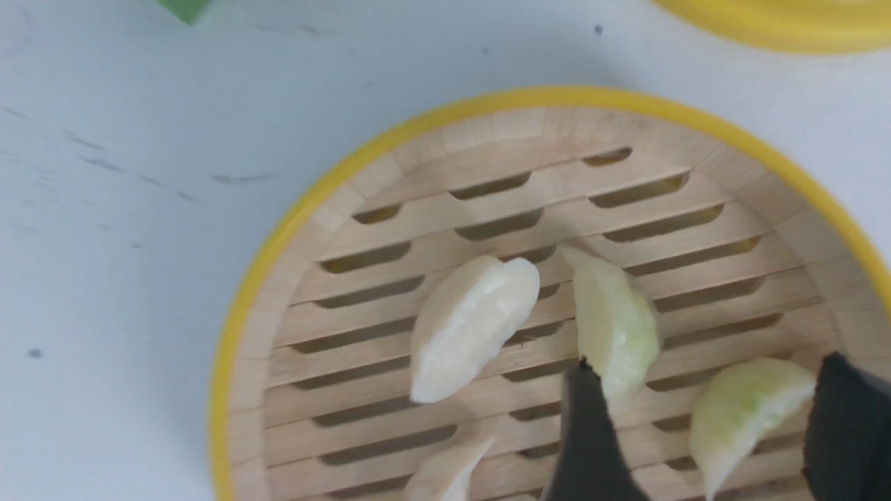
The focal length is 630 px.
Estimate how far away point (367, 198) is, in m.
0.231
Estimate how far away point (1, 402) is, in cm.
29.6
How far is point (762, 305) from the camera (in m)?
0.235
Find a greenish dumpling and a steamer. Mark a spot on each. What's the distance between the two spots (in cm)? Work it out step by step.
Greenish dumpling: at (737, 410), depth ≈ 21.4 cm
Steamer: at (278, 237), depth ≈ 22.7 cm
Offset across the image ≈ 16.9 cm
Depth offset = 22.7 - 21.4 = 1.3 cm
Straight-line distance = √(offset across the image² + depth offset²) = √(16.9² + 1.3²) = 16.9 cm
